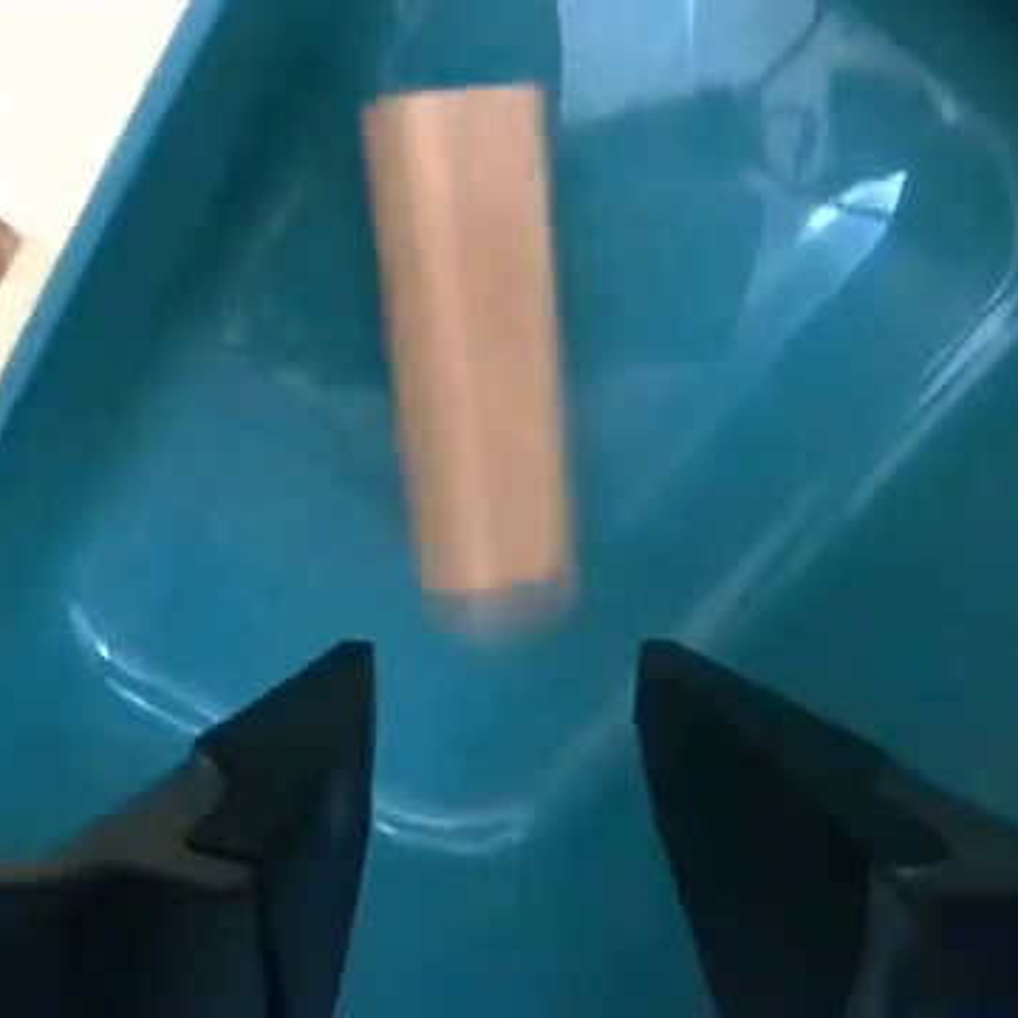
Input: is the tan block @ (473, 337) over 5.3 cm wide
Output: Nope
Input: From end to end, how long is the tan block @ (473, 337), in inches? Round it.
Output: Best guess, 3 in.
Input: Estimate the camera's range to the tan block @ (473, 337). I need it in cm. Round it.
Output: Close to 13 cm.
